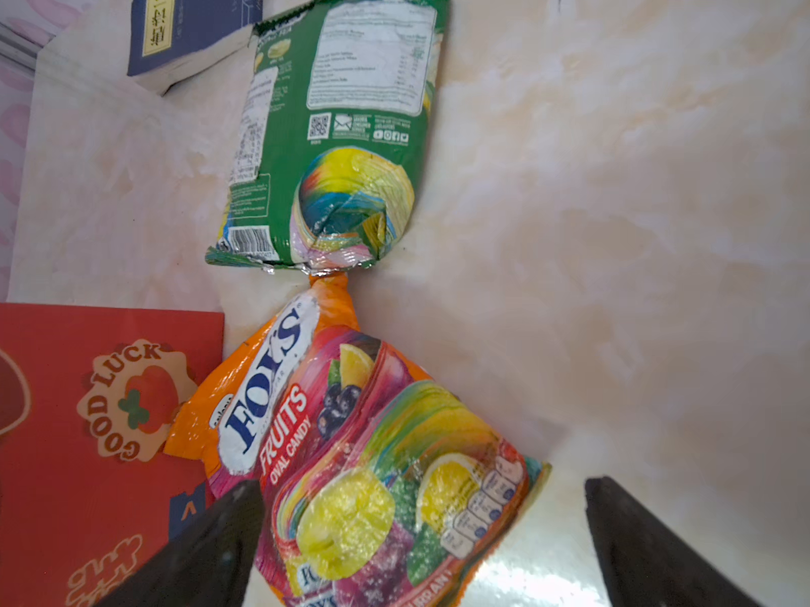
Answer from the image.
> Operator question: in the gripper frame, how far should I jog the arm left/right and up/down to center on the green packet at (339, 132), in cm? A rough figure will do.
It's 4 centimetres left and 8 centimetres up in the gripper's frame.
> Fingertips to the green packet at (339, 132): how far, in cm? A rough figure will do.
I estimate 15 centimetres.
